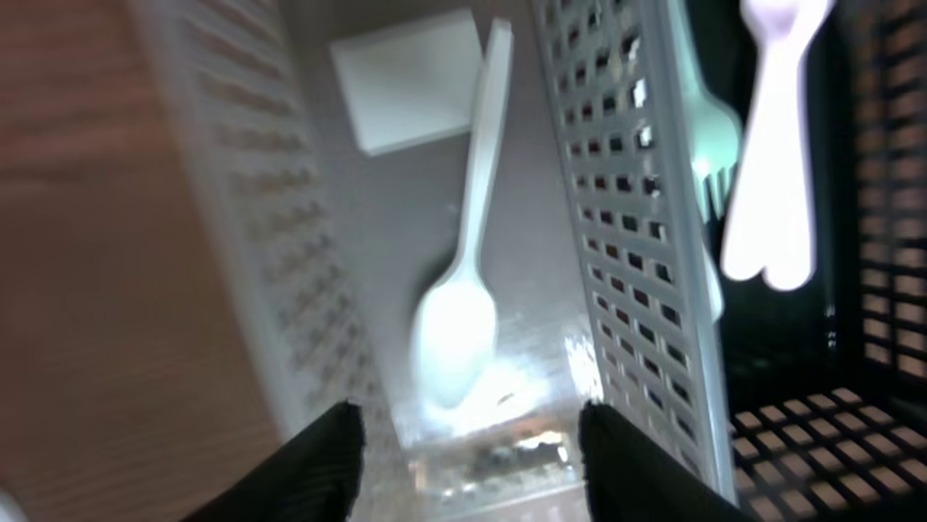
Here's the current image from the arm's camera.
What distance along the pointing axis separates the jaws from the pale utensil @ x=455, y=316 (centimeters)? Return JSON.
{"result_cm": 11.7}
